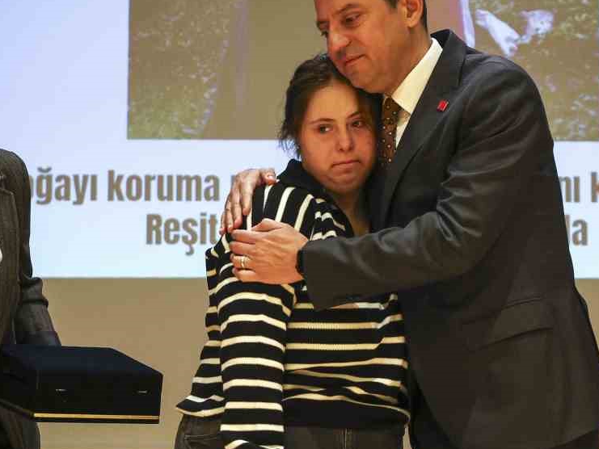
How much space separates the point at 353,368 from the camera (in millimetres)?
1811

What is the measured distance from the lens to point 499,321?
6.40 ft

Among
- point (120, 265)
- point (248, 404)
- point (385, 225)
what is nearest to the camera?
point (248, 404)

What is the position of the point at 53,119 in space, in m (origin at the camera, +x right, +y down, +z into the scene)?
(-0.81, -0.35, 3.89)

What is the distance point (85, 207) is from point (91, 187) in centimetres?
7

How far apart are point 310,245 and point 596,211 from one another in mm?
2179

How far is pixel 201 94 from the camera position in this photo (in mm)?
3889

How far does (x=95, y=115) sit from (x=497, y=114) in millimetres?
2181

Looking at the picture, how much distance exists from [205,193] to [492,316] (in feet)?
6.56

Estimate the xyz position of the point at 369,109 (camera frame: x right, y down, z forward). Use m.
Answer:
(0.12, -0.20, 1.99)

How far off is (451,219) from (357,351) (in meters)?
0.26

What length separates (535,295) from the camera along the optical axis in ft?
6.45

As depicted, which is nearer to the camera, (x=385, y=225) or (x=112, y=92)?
(x=385, y=225)

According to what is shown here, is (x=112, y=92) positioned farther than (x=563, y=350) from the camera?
Yes

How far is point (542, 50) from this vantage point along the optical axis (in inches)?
150

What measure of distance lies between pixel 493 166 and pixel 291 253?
39cm

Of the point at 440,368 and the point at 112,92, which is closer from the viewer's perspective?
the point at 440,368

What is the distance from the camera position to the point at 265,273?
1.75 m

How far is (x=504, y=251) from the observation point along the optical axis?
197 cm

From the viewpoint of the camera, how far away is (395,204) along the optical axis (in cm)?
200

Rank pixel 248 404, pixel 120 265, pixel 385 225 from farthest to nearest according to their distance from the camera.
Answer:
pixel 120 265
pixel 385 225
pixel 248 404

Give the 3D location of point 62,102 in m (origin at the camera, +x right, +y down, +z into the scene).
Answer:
(-0.78, -0.40, 3.90)

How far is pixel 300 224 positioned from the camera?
190 cm
